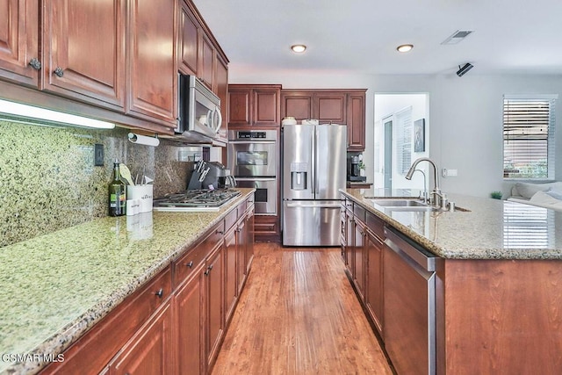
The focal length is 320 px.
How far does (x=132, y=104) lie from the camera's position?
1.37m

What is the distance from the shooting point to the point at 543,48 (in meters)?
3.98

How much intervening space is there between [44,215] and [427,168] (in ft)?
17.1

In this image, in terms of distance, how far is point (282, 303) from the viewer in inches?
105

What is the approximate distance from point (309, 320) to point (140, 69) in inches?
77.9

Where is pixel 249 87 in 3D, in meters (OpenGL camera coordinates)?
(-0.46, 1.46, -4.64)

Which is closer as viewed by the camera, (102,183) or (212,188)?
(102,183)

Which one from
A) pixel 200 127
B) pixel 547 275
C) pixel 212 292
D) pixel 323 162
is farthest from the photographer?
pixel 323 162

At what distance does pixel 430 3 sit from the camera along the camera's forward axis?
9.39 ft

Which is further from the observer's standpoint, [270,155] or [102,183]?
[270,155]

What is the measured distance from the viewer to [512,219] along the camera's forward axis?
1600 mm

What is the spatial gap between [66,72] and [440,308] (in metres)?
1.46

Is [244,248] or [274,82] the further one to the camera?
[274,82]

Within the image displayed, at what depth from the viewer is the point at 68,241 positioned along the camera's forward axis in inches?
45.6

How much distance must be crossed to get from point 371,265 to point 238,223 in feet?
3.42

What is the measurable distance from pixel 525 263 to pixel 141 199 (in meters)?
1.78

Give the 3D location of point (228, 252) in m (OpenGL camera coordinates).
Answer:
(-0.34, -0.43, -2.09)

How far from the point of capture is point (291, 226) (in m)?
4.53

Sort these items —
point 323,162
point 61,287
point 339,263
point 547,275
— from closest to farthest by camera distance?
point 61,287
point 547,275
point 339,263
point 323,162

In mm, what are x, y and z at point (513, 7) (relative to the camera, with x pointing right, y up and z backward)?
(2171, 1683, -2965)

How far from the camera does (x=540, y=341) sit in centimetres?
108

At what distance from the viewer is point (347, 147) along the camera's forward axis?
15.5ft

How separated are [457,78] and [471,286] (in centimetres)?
501
